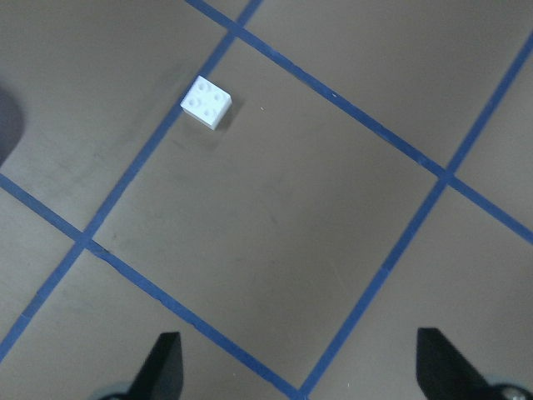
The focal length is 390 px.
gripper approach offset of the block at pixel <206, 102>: 19.2 cm
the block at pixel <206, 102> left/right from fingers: 6.8 cm to the left
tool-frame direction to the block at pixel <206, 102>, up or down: up
